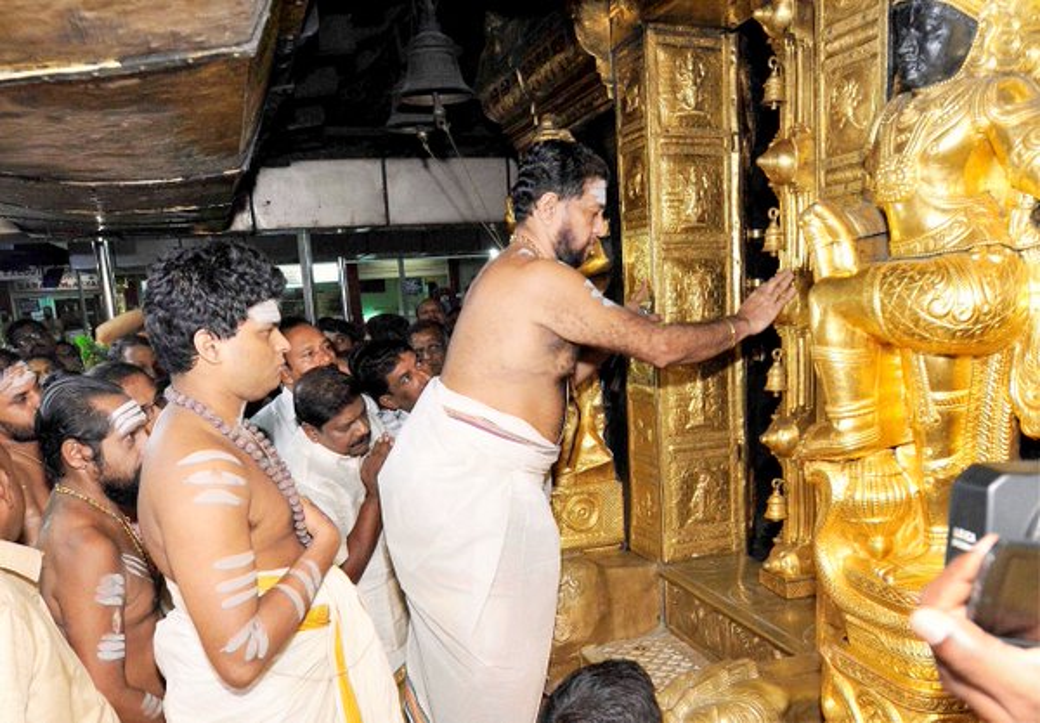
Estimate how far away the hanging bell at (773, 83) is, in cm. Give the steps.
Edge pixels: (773, 55), (773, 110)
True size ≈ 22.1 cm
Size in the image = 110 - 55 = 55 px
Focal length ≈ 730 px
Distance = focal length * true size / size in the image = 730 * 22.1 / 55 = 293.3 cm
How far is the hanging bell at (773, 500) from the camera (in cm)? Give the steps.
Edge pixels: (781, 479), (773, 522)
True size ≈ 19.9 cm
Size in the image = sqrt((781 - 773)^2 + (522 - 479)^2) = 44 px
Distance = focal length * true size / size in the image = 730 * 19.9 / 44 = 330.2 cm
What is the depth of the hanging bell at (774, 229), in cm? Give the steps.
Edge pixels: (775, 207), (773, 257)
True size ≈ 20.7 cm
Size in the image = sqrt((775 - 773)^2 + (257 - 207)^2) = 50 px
Distance = focal length * true size / size in the image = 730 * 20.7 / 50 = 302.2 cm
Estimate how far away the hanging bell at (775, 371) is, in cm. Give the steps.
Edge pixels: (781, 348), (774, 395)
True size ≈ 20.6 cm
Size in the image = sqrt((781 - 774)^2 + (395 - 348)^2) = 48 px
Distance = focal length * true size / size in the image = 730 * 20.6 / 48 = 313.3 cm
